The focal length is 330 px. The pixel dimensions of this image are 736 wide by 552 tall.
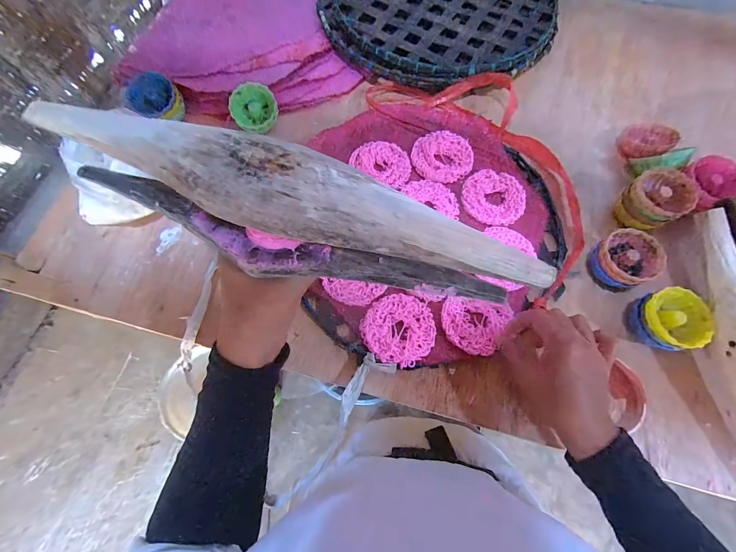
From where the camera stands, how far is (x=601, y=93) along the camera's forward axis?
1.617ft

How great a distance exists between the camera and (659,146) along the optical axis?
428mm

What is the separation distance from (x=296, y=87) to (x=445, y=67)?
0.712 feet

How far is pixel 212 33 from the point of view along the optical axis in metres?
0.492

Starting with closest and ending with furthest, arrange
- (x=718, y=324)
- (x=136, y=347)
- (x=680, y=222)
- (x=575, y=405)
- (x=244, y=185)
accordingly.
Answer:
(x=244, y=185)
(x=575, y=405)
(x=718, y=324)
(x=680, y=222)
(x=136, y=347)

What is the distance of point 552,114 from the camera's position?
1.579 ft

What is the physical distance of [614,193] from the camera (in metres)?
0.433

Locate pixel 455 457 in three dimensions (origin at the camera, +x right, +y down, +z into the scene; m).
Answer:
(0.099, 0.206, 0.371)

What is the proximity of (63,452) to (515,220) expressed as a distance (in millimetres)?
944

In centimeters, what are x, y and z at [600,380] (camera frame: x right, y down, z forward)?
(20.8, 9.4, 29.3)

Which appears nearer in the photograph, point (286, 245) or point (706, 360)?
point (286, 245)

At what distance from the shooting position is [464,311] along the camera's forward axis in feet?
1.228

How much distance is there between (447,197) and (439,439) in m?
0.296

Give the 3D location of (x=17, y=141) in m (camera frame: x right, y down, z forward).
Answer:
(-0.597, -0.229, 0.557)

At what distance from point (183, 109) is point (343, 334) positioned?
15.29 inches

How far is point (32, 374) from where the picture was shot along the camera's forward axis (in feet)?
1.813

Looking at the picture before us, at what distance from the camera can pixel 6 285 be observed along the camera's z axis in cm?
40.8

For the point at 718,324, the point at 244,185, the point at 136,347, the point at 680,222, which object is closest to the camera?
the point at 244,185

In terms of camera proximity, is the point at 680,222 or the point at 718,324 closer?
the point at 718,324

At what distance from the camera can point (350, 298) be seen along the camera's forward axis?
37.9cm

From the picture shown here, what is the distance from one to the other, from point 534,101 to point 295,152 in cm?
45.3

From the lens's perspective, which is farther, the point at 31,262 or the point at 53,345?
the point at 53,345

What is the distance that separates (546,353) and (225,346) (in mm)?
276
